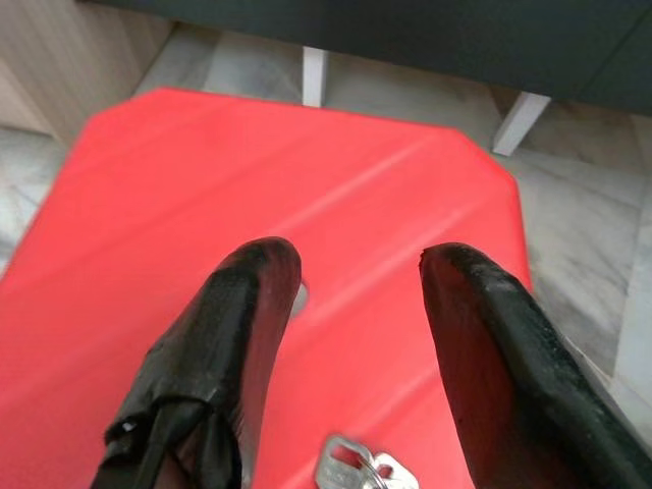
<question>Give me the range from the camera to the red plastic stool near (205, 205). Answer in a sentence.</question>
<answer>The photo places the red plastic stool near (205, 205) at a depth of 22.2cm.</answer>
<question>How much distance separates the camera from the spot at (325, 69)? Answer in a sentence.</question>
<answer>By my estimate, the spot at (325, 69) is 77.5cm from the camera.</answer>
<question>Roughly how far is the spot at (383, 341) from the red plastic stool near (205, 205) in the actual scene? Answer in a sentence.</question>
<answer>distance from the spot at (383, 341) to the red plastic stool near (205, 205) is roughly 11.6cm</answer>
